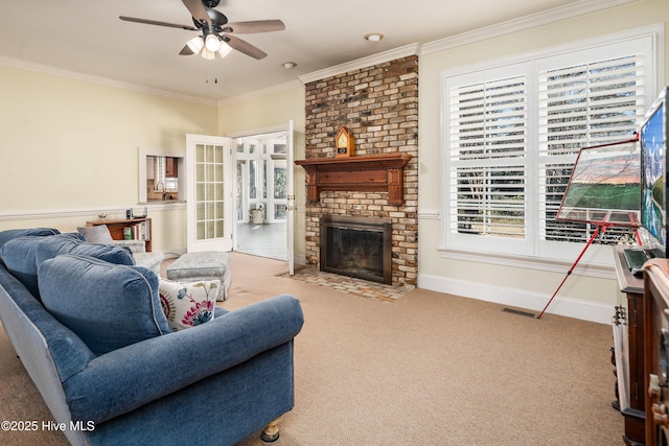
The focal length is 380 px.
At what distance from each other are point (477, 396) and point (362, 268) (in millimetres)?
2842

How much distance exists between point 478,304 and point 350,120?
272 centimetres

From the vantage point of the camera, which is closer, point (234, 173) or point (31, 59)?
point (31, 59)

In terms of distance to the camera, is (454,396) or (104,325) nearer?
(104,325)

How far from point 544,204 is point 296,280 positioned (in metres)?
2.94

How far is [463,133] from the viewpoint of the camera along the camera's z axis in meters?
4.06

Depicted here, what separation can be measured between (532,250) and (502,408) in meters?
2.09

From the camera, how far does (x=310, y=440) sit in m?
1.78

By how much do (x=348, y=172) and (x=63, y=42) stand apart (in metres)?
3.52

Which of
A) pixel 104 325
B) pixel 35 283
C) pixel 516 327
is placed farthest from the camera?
pixel 516 327

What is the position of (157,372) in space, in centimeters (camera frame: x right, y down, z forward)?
(-58, 49, 125)

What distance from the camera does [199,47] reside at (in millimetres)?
3277

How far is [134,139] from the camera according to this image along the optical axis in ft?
19.4

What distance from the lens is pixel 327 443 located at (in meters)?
1.76

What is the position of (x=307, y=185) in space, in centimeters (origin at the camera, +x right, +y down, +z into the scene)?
(-38, -54, 543)

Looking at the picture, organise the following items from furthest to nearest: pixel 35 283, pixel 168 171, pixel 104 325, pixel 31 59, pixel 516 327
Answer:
1. pixel 168 171
2. pixel 31 59
3. pixel 516 327
4. pixel 35 283
5. pixel 104 325

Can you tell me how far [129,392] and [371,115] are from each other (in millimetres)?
4139

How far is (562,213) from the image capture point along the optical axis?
108 inches

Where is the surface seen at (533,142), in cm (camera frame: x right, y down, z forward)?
(192, -77, 363)

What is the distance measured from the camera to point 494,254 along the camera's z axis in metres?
3.92

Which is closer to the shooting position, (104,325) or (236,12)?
(104,325)

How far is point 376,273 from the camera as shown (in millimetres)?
4777

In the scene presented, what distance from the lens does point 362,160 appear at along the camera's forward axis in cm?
457
